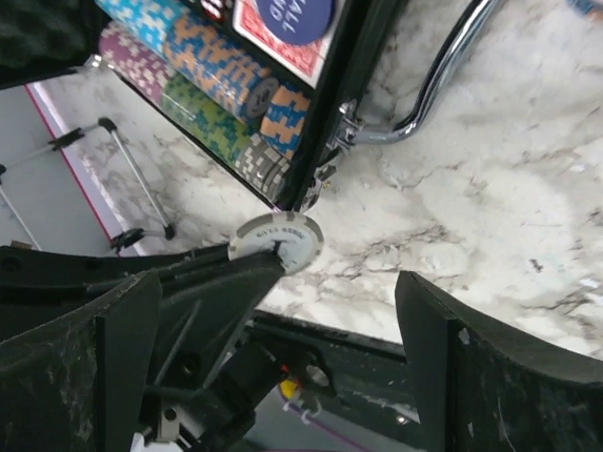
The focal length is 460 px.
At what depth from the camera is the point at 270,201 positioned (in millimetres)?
307

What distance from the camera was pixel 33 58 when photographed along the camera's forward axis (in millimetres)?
340

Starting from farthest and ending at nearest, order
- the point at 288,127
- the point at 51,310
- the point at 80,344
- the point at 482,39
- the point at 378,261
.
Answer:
1. the point at 378,261
2. the point at 288,127
3. the point at 482,39
4. the point at 51,310
5. the point at 80,344

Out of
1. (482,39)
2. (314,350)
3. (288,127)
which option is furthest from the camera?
(314,350)

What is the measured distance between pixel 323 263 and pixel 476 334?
29.9 cm

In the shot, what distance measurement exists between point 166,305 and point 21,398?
0.373 ft

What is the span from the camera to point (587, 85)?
189mm

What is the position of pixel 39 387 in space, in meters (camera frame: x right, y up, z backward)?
(-0.045, -0.028, -0.078)

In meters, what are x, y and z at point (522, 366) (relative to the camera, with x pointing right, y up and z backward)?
(0.035, -0.022, -0.072)

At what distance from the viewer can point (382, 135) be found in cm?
24.9

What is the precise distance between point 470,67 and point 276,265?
0.432 feet

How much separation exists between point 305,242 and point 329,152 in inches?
3.95

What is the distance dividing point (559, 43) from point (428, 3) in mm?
60

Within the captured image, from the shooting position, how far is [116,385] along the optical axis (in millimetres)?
110

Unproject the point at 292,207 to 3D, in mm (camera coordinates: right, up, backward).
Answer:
(-7, 13, -311)

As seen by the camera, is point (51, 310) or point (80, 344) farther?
point (51, 310)

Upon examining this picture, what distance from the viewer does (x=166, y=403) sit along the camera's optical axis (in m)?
0.213

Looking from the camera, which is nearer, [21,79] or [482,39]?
[482,39]

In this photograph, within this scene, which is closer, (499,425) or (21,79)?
(499,425)

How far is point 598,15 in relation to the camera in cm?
17.0

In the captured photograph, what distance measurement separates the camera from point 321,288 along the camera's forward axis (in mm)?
413

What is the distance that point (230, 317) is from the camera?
202 mm

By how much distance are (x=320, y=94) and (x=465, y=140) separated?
0.263ft
